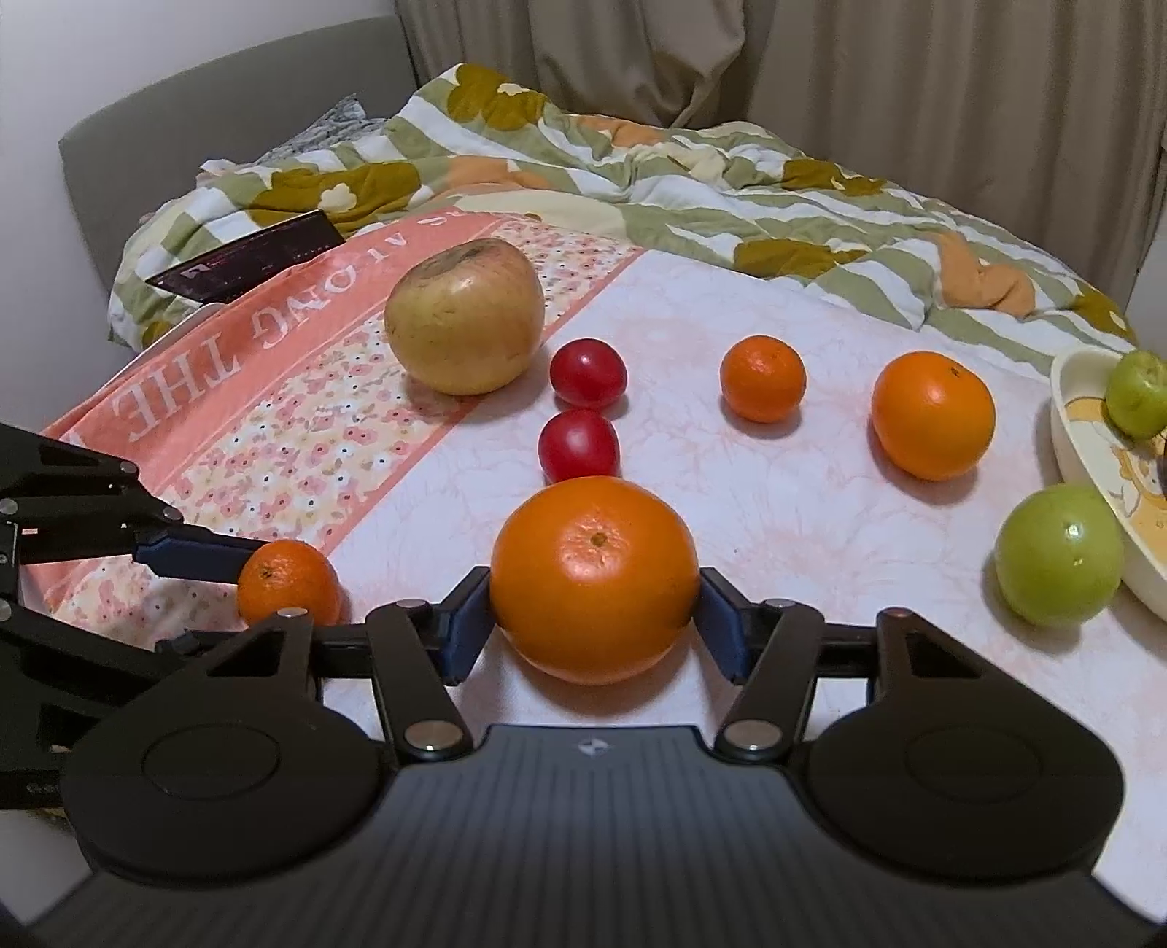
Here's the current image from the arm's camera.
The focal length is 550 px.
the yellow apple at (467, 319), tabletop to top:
61 millimeters
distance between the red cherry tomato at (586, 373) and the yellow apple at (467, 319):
53 millimeters
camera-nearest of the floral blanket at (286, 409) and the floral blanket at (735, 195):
the floral blanket at (286, 409)
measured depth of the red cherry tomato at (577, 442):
191 millimeters
